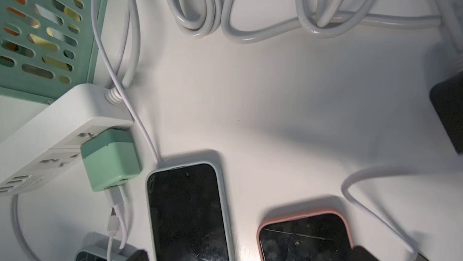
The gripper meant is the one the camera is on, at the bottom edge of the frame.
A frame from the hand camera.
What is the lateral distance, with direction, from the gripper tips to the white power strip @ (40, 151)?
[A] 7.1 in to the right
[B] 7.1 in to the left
B
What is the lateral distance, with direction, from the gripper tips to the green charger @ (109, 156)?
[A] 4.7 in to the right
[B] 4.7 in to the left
B
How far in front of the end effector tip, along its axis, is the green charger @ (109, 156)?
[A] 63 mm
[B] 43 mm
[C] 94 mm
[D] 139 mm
C
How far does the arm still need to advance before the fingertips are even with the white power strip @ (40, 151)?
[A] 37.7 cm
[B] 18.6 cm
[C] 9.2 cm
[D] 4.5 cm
C
